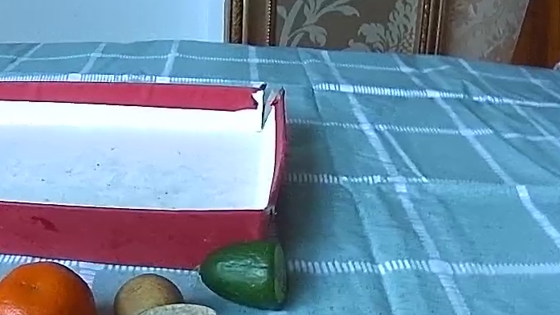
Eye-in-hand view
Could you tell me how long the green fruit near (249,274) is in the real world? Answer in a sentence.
The real-world length of the green fruit near (249,274) comes to approximately 3.9 centimeters.
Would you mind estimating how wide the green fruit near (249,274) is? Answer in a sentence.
The green fruit near (249,274) measures 2.7 centimeters across.
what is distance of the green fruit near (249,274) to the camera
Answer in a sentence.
Measured from the camera, the green fruit near (249,274) is 26.1 centimeters away.
